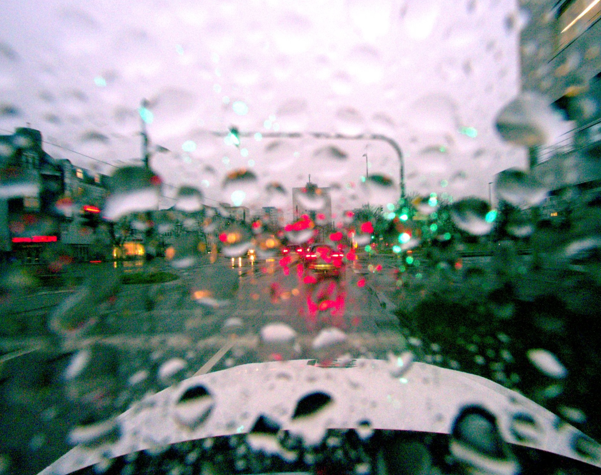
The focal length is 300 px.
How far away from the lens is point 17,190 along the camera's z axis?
46.9m

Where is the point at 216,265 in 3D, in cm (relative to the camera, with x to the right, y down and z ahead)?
(-1229, 414, 4651)

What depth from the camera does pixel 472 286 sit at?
8.74 metres

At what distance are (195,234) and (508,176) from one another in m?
68.5

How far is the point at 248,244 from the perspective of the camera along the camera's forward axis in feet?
146

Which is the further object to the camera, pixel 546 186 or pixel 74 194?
pixel 74 194

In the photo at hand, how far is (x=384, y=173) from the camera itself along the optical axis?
34.8 feet

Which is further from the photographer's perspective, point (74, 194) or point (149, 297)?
point (74, 194)

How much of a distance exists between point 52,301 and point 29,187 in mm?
49592

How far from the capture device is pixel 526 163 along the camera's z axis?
1331cm

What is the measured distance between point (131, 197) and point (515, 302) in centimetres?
7693

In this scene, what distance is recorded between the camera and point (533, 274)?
34.7 feet

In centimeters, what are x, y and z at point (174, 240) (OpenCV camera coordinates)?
(-3045, 75, 7806)

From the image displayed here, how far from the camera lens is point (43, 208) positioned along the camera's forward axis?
48.4 metres

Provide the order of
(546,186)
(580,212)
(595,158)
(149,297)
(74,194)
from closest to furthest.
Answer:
(595,158)
(580,212)
(546,186)
(149,297)
(74,194)

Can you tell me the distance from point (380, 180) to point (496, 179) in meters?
4.76

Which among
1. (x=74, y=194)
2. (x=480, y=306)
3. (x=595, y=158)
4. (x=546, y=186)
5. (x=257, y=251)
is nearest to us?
(x=480, y=306)

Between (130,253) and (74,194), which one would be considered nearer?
(130,253)

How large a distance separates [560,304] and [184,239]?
273ft

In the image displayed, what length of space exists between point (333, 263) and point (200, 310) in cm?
653

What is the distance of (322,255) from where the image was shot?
12.8 m

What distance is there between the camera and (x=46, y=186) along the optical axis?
160 feet

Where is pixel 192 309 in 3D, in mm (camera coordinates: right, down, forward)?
(-2538, 1709, 7514)
